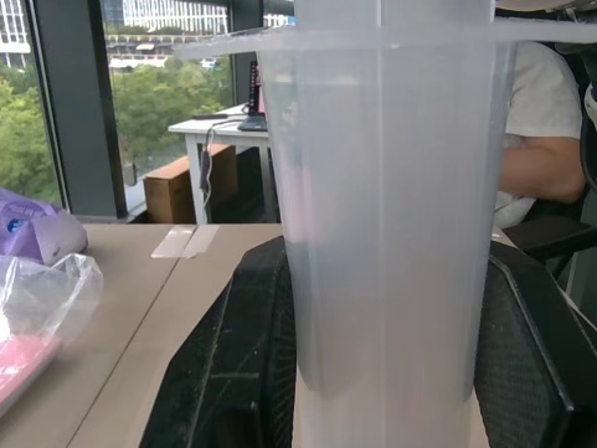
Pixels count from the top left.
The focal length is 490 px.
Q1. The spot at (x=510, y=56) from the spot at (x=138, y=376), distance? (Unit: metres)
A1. Just about 0.332 metres.

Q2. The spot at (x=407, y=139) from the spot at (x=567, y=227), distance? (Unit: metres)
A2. Just about 0.852 metres.

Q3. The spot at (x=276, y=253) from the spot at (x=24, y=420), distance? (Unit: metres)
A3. Just about 0.292 metres.

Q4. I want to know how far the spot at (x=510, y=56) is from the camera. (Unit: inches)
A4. 2.5 inches from the camera.

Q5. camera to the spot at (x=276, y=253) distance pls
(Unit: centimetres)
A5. I'd say 8.5 centimetres.

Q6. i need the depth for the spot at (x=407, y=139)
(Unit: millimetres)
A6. About 65 millimetres.

